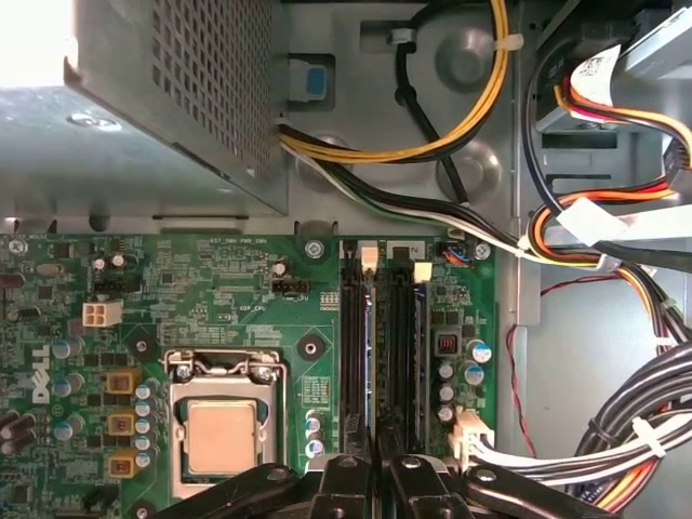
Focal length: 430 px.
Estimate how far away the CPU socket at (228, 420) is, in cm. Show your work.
True size ~ 5.0 cm
Edges: (170, 424), (286, 418)
Apparent size = sqrt((286 - 170)**2 + (424 - 418)**2) = 116 px
Depth = focal length * true size / apparent size = 430 * 5.0 / 116 = 18.5 cm
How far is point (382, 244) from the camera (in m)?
0.183
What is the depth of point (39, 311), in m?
0.189
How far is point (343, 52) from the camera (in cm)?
19.6
